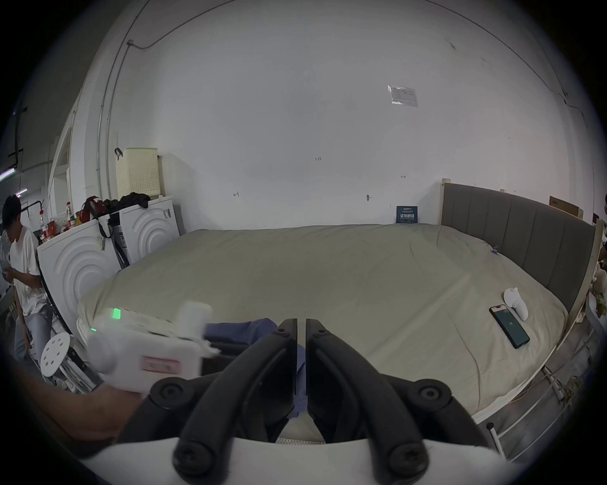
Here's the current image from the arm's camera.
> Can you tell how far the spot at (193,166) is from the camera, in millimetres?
1262 millimetres.
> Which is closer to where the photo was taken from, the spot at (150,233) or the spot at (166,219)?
The spot at (150,233).
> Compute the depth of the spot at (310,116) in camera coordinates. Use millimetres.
1055 millimetres.
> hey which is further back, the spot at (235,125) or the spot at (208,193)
The spot at (208,193).
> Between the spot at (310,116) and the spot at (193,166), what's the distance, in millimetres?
1036 millimetres.
